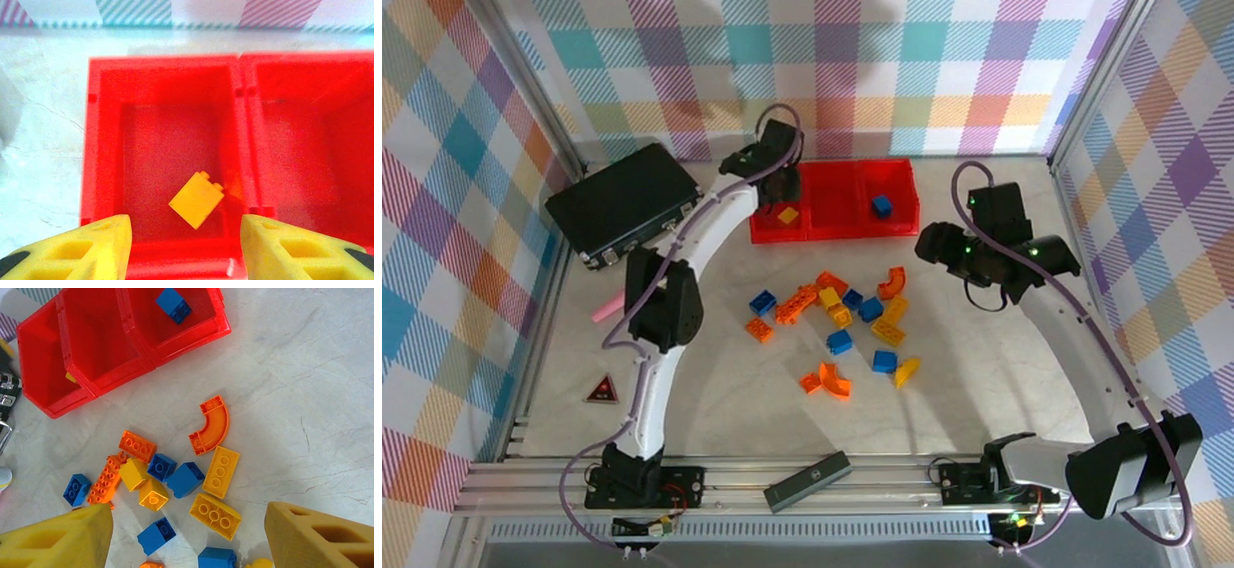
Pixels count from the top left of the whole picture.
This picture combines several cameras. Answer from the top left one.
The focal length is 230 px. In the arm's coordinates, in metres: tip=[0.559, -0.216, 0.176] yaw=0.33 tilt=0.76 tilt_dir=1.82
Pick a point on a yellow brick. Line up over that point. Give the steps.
Yellow brick: at (195, 201)
Spot straight below the gripper: (174, 219)
Gap right in the image ≈ 0.017 m
Gap up in the image ≈ 0.015 m
Image right, in the arm's axes = (cos(yaw), sin(yaw)) = (cos(0.33), sin(0.33)) = (0.946, 0.324)
Image up, in the arm's axes = (-sin(yaw), cos(yaw)) = (-0.324, 0.946)
Move = gap right × image right + gap up × image up = 0.017 × (0.946, 0.324) + 0.015 × (-0.324, 0.946) = (0.011, 0.020) m
Goal = tip + move = (0.559, -0.216) + (0.011, 0.020) = (0.570, -0.196) m
Length of the move = √(0.011² + 0.020²) = 0.023 m
Lined up before the move (within 0.02 m)? 0.023 ≥ 0.02, so no
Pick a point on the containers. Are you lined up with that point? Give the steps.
Containers: at (105, 146)
Spot straight below the gripper: (174, 219)
Gap right in the image ≈ -0.057 m
Gap up in the image ≈ 0.056 m
Image right, in the arm's axes = (cos(yaw), sin(yaw)) = (cos(0.33), sin(0.33)) = (0.946, 0.324)
Image up, in the arm's axes = (-sin(yaw), cos(yaw)) = (-0.324, 0.946)
Move = gap right × image right + gap up × image up = -0.057 × (0.946, 0.324) + 0.056 × (-0.324, 0.946) = (-0.072, 0.035) m
Goal = tip + move = (0.559, -0.216) + (-0.072, 0.035) = (0.487, -0.181) m
Length of the move = √((-0.072)² + 0.035²) = 0.080 m
Lined up (within 0.02 m)? 0.080 ≥ 0.02, so no
